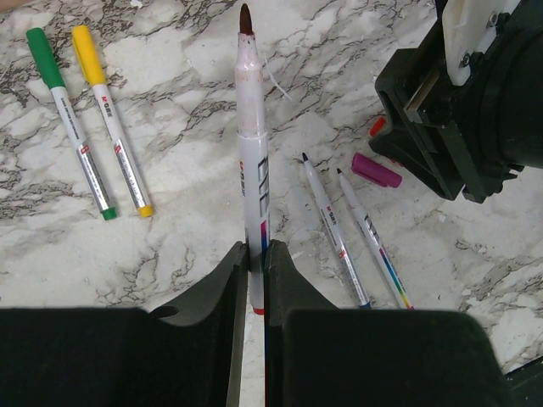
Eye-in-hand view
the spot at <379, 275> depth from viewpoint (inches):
10.7
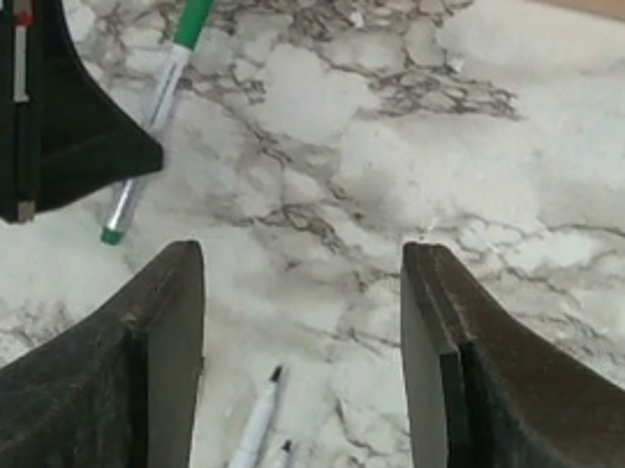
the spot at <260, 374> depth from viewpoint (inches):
15.3
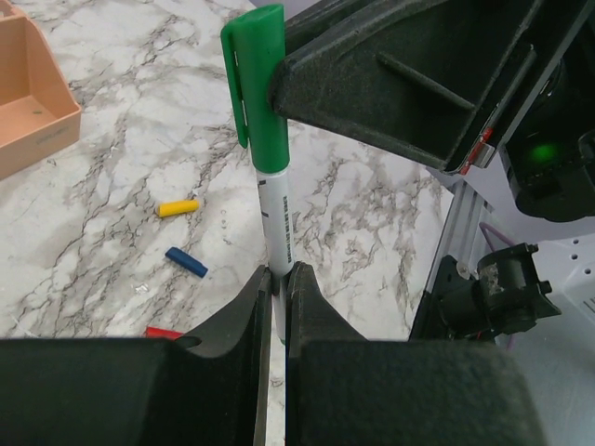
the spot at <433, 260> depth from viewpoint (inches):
21.9
